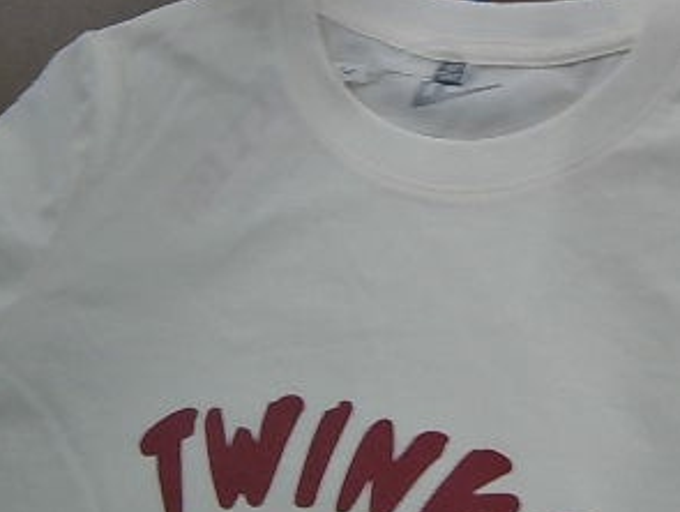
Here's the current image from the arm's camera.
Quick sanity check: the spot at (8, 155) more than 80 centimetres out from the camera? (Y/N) N
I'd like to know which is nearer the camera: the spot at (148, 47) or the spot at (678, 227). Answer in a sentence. The spot at (678, 227) is nearer the lens.
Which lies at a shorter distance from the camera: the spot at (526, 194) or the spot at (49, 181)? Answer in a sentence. It's the spot at (526, 194).
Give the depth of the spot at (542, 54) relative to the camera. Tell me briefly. 44.5 centimetres or so.
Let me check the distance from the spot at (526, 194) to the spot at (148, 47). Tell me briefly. Around 23.2 centimetres.
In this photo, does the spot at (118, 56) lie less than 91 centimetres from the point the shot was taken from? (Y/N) Y
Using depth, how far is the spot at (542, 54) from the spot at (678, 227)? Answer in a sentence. It's about 9.8 centimetres.
